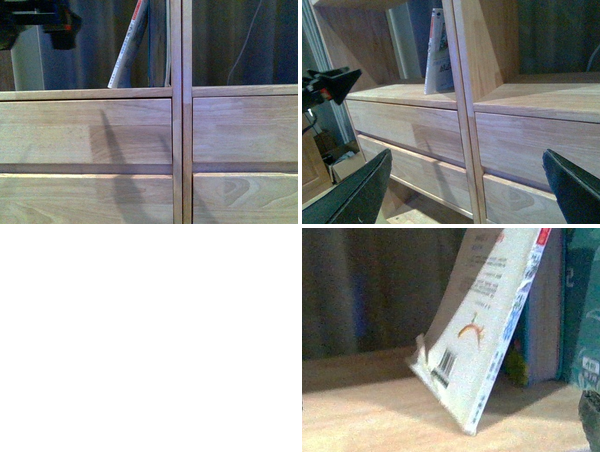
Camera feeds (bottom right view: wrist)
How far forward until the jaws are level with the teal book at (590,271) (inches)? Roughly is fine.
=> Roughly 7 in.
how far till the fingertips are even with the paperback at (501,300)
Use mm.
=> Roughly 158 mm.
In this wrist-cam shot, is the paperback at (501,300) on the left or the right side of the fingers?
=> Right.
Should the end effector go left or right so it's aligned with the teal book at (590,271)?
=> Right.
